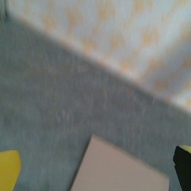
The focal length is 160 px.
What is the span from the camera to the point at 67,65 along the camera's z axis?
0.480m

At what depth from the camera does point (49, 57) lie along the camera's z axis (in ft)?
1.536

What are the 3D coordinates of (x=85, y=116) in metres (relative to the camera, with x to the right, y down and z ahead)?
(-0.027, 0.057, 0.418)

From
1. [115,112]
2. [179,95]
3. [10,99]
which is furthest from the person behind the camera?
[179,95]

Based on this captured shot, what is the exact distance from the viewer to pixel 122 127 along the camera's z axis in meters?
0.447

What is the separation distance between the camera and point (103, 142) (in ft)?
1.315

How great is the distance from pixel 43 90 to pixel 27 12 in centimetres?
26.6

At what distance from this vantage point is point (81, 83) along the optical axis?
18.37 inches

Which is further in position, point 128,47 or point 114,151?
point 128,47

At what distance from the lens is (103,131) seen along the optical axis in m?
0.417

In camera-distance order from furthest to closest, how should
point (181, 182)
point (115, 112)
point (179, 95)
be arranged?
1. point (179, 95)
2. point (115, 112)
3. point (181, 182)

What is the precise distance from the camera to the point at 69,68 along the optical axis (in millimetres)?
477

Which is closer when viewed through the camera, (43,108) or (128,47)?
(43,108)

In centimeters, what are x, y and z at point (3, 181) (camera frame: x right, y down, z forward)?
(-4.5, 4.2, 7.5)

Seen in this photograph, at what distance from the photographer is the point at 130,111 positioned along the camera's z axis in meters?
0.487

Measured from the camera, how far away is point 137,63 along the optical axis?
509 mm

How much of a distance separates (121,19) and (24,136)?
1.240ft

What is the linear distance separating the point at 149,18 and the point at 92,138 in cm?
33.7

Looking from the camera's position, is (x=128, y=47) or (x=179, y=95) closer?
(x=128, y=47)

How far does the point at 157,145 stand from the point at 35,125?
13.80 inches

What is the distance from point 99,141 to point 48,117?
143 millimetres

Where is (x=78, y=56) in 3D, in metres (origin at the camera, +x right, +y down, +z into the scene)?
(-0.056, -0.126, 0.515)

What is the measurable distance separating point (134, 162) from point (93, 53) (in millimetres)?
358
